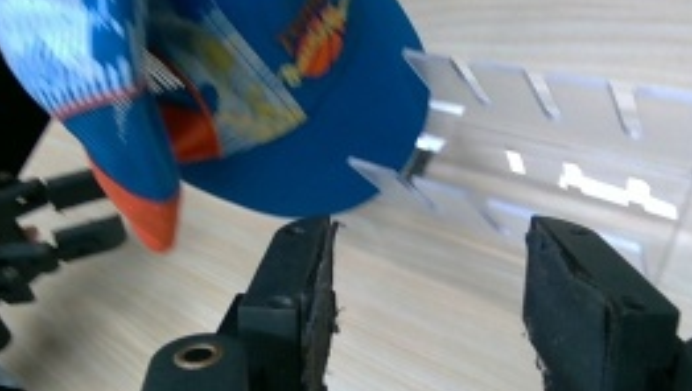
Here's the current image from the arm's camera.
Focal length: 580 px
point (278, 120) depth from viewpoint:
26 centimetres
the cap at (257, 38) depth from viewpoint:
22 centimetres
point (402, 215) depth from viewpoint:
34 centimetres
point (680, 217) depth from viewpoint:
26 centimetres
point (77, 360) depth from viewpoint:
43 centimetres
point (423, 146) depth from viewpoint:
35 centimetres
